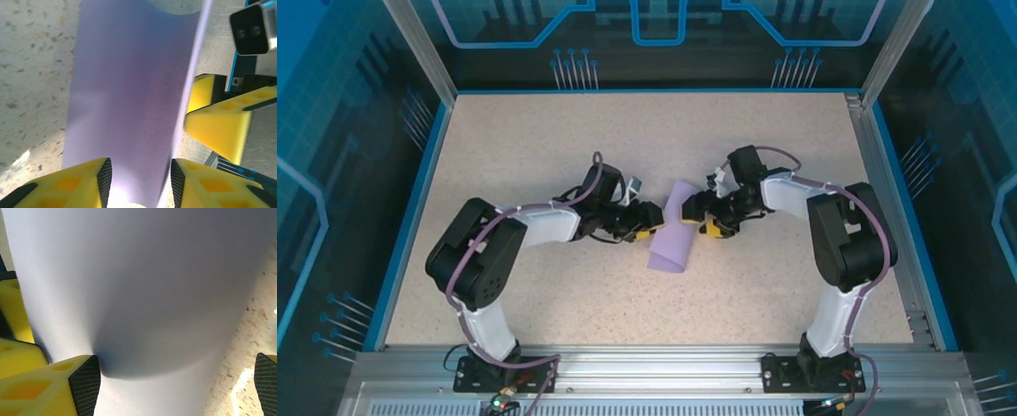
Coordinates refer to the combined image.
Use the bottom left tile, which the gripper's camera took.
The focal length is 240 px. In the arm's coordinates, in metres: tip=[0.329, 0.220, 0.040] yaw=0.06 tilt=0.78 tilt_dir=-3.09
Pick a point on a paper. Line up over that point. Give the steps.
Paper: pixel (149, 239)
Spot straight below the gripper: (215, 336)
Error right in the picture: about -0.022 m
Error up in the picture: about 0.044 m
Picture right, in the arm's axes = (cos(yaw), sin(yaw)) = (cos(0.06), sin(0.06)) = (0.998, 0.060)
Picture up, in the arm's axes = (-sin(yaw), cos(yaw)) = (-0.060, 0.998)
Move = error right * picture right + error up * picture up = -0.022 * (0.998, 0.060) + 0.044 * (-0.060, 0.998) = (-0.025, 0.043) m
Target = tip + move = (0.329, 0.220) + (-0.025, 0.043) = (0.304, 0.263) m
Length of the move = sqrt((-0.025)^2 + 0.043^2) = 0.050 m
Lined up before the move (within 0.02 m)? 0.050 >= 0.02, so no
